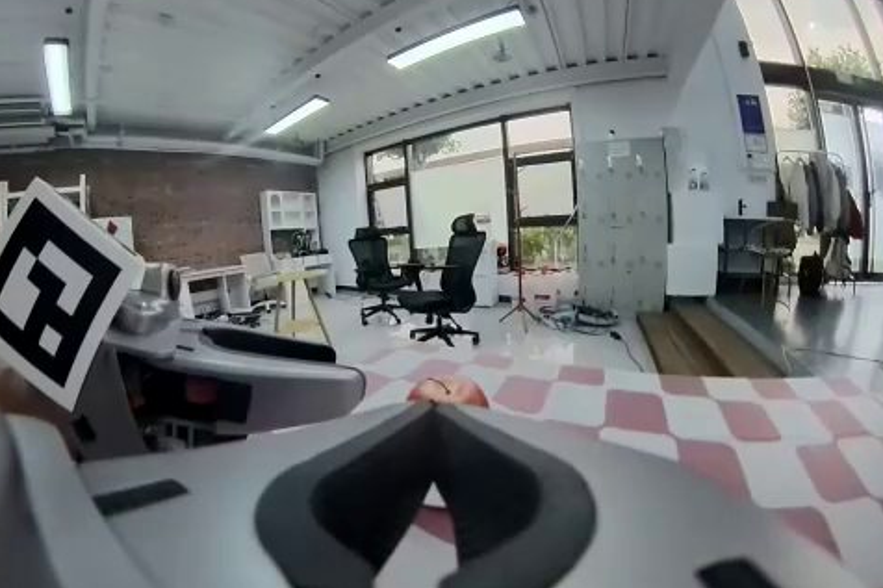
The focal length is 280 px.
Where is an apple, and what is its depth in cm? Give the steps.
Location: (453, 390)
Edges: (413, 386), (485, 394)
Apparent span = sqrt((485 - 413)^2 + (394 - 386)^2) = 72 px
True span: about 6.9 cm
Depth = focal length * true span / apparent span = 280 * 6.9 / 72 = 26.8 cm
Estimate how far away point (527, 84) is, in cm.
319.4
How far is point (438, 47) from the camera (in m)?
2.014
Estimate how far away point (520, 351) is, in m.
2.318
